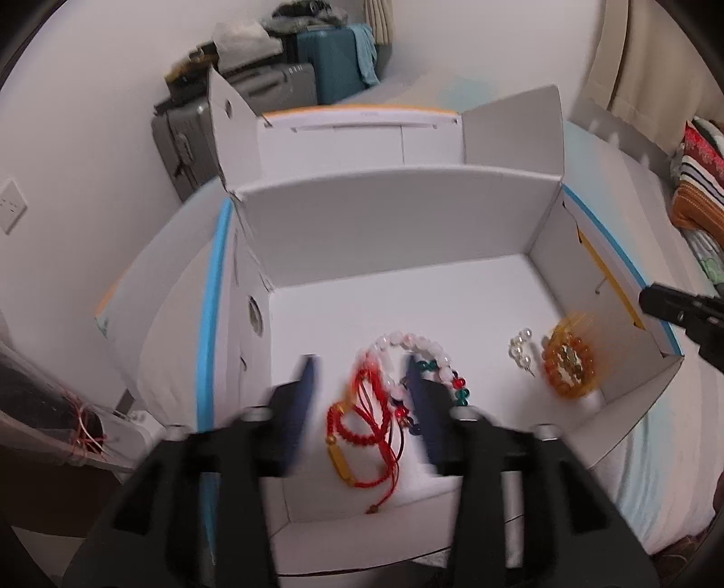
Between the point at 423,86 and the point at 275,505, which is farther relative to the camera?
the point at 423,86

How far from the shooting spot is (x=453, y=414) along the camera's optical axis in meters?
0.079

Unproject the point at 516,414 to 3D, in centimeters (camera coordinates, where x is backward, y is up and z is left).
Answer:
(-20.4, -10.4, -13.9)

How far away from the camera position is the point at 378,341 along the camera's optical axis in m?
0.247

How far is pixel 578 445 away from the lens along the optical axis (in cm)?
17.8

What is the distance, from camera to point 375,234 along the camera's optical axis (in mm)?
251

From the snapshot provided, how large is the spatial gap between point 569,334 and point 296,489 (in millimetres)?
303

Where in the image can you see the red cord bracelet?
[367,398]

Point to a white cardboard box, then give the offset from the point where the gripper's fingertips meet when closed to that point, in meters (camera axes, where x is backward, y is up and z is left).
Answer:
(398, 226), offset (-0.119, 0.100, -0.036)

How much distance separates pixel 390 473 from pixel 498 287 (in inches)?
8.80

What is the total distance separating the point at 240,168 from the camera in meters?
0.230

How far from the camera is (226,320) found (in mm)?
140

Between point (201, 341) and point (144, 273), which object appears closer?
point (201, 341)

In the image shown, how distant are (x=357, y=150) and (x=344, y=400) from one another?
1.185ft

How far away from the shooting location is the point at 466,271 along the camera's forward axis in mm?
300

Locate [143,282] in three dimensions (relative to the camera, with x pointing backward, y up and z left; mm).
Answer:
(-302, 21, 302)

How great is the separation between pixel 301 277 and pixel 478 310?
0.184 metres

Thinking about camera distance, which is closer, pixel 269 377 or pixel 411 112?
pixel 269 377

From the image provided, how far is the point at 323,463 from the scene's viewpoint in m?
0.186
